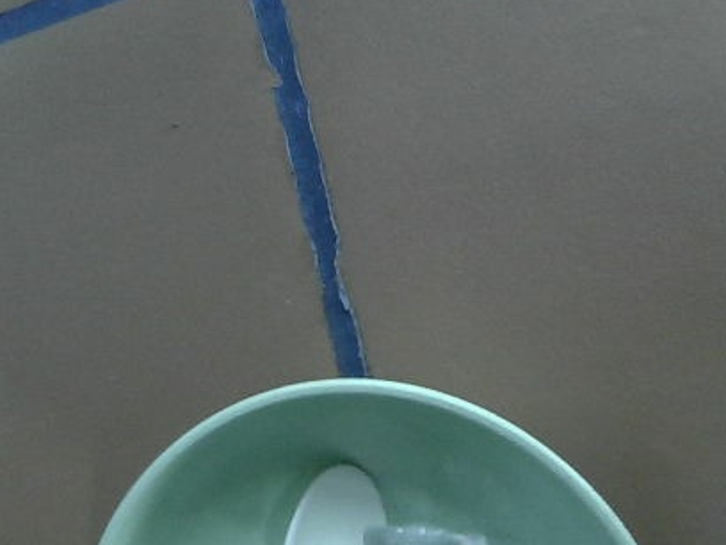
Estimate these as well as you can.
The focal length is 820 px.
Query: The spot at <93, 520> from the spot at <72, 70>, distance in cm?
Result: About 14.3 centimeters.
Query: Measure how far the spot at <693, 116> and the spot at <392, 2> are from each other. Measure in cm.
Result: Around 8.9 centimeters.
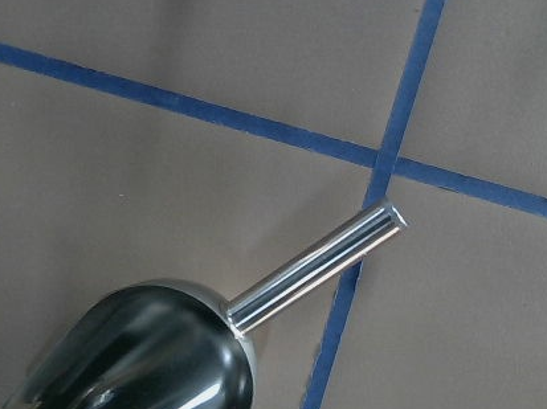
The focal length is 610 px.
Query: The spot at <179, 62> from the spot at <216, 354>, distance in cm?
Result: About 15.5 centimeters.
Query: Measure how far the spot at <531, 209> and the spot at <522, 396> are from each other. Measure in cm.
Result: Around 10.3 centimeters.
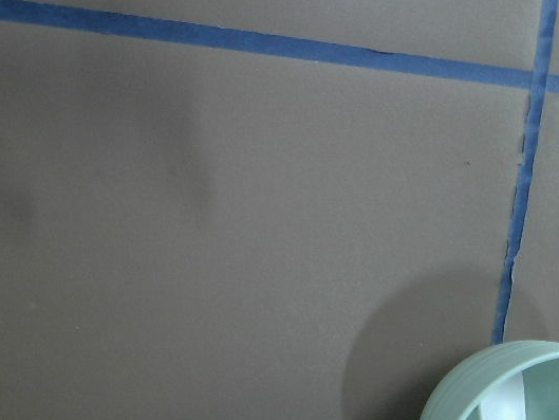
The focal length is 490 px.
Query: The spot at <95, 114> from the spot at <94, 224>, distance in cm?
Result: About 5.2 centimeters.
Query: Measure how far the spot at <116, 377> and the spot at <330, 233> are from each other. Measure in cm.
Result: Around 13.2 centimeters.
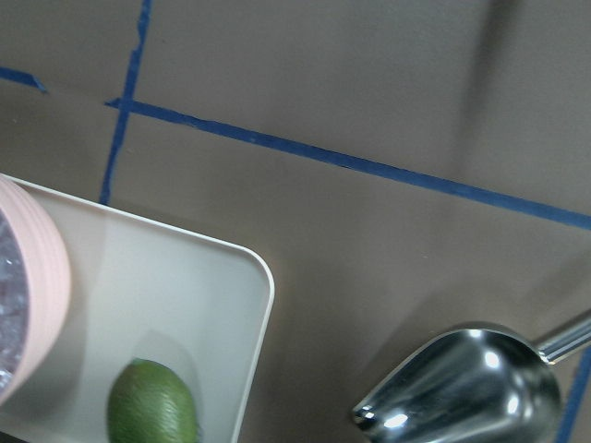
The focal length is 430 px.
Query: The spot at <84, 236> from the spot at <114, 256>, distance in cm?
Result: About 3.3 centimeters.
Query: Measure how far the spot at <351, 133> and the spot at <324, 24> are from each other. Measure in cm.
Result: Around 8.8 centimeters.
